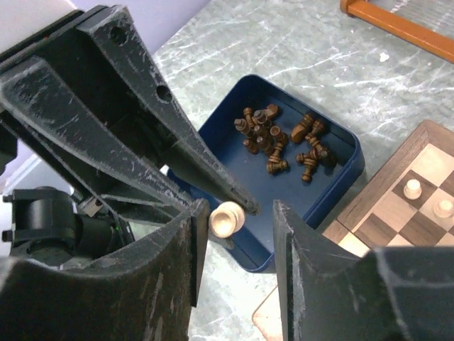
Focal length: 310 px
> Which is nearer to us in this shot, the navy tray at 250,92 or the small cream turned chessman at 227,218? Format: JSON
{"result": "small cream turned chessman"}
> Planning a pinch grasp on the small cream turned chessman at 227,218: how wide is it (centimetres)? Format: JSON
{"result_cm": 2}
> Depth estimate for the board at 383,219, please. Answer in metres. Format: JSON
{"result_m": 0.31}
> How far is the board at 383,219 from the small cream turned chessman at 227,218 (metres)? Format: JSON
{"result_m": 0.22}
